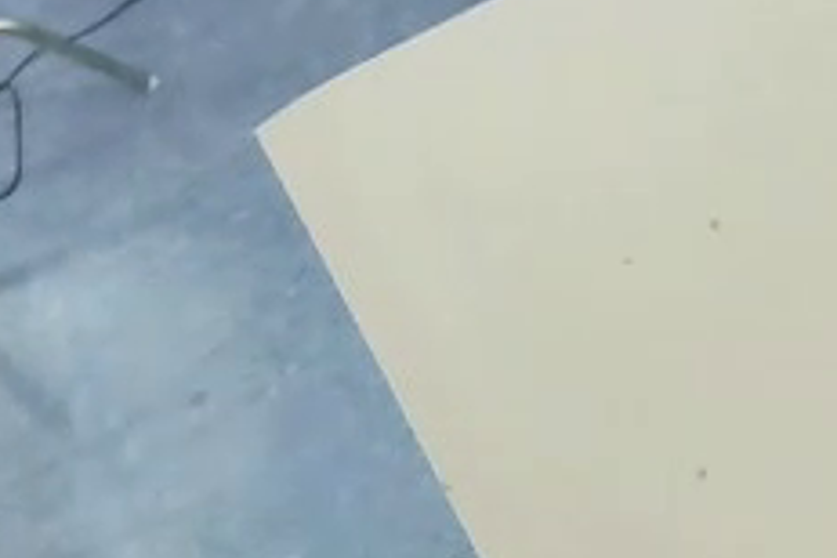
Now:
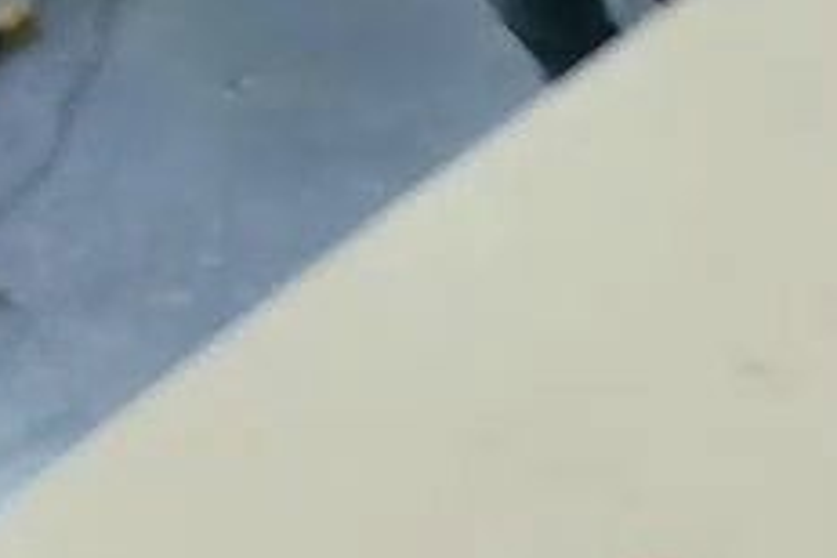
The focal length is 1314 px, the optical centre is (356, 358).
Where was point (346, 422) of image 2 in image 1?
[732, 42]
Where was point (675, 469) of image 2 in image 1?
out of view
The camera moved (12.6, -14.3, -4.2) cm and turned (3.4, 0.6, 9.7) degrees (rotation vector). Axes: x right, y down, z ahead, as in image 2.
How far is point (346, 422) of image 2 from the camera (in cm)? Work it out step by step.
In image 1: (732, 42)
Lens distortion: too large to triangulate
Depth: about 54.3 cm
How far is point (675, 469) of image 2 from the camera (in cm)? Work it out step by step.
In image 1: out of view, so can't triangulate
Depth: about 48.6 cm
